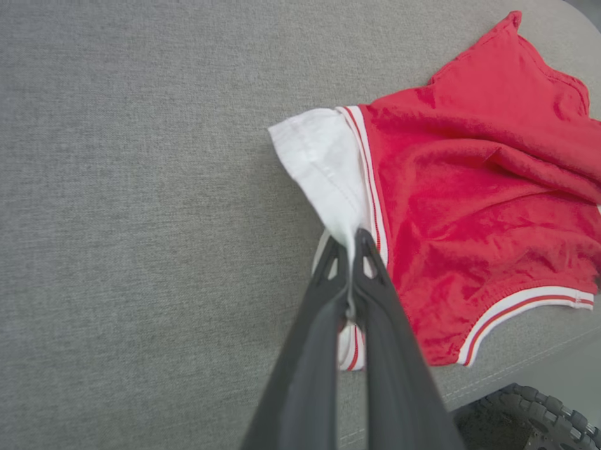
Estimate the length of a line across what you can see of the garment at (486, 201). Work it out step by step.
True size ≈ 19.4 cm
Opposite edges: (429, 82), (536, 306)
Apparent size = √((536 − 429)² + (306 − 82)²) = 248 px
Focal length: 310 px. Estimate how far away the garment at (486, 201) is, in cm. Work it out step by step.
Depth = focal length × true size / apparent size = 310 × 19.4 / 248 = 24.2 cm
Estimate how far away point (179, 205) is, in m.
0.17
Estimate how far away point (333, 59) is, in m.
0.23
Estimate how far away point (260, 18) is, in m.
0.22
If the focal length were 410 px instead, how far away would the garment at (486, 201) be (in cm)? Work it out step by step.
Depth = focal length × true size / apparent size = 410 × 19.4 / 248 = 32.1 cm
